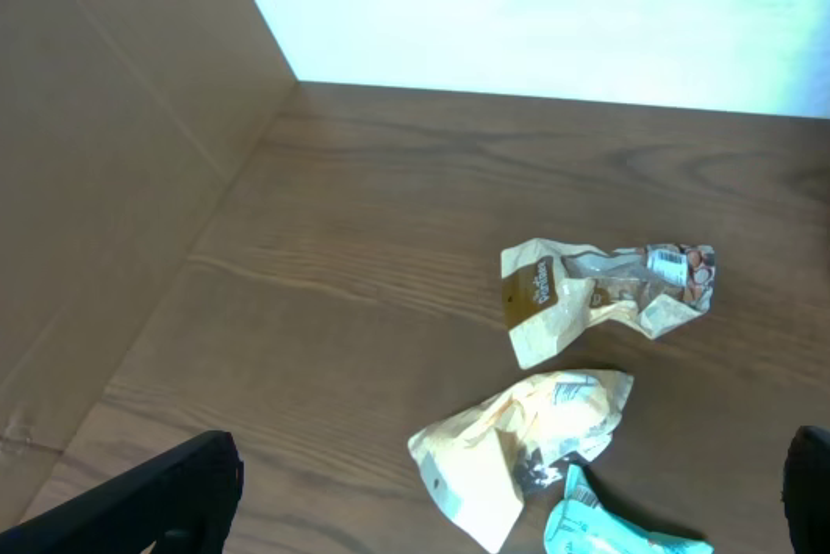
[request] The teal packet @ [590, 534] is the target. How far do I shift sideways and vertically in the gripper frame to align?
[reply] 8.5 cm right and 27.5 cm down
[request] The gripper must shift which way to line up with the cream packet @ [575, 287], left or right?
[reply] right
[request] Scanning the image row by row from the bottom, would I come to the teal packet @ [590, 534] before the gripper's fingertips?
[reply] yes
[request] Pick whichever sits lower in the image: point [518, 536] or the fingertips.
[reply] point [518, 536]
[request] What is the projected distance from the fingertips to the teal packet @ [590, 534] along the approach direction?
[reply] ~19.5 cm
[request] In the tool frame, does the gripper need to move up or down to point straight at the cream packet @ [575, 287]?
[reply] down
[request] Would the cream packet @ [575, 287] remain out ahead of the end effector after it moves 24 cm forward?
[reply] yes
